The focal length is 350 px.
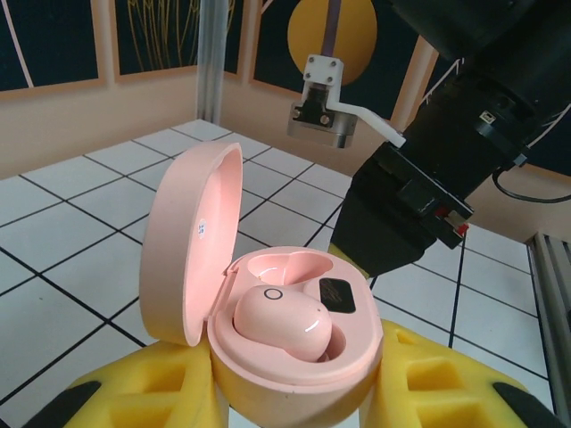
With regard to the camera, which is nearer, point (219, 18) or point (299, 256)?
point (299, 256)

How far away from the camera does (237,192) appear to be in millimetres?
107

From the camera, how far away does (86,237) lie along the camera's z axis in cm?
41.6

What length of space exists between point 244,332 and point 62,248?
404 millimetres

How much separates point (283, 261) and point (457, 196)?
0.453 ft

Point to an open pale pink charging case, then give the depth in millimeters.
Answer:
(294, 378), 63 millimeters

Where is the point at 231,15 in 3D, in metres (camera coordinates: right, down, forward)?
(-0.109, -0.416, 0.727)

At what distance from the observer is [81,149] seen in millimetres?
589

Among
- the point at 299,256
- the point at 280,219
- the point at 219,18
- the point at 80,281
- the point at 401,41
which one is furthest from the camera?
the point at 219,18

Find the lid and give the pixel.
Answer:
(192, 240)

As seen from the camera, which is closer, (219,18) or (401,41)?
(401,41)

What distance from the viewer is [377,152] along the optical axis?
0.19 metres

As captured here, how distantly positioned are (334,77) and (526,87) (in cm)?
10.0

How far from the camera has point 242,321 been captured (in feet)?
0.24

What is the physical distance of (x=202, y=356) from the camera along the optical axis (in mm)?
70

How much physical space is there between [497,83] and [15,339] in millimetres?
400

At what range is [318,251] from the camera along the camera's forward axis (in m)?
0.11

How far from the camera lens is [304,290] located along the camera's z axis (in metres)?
0.09

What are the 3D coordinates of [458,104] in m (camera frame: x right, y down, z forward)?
(0.096, -0.061, 0.193)
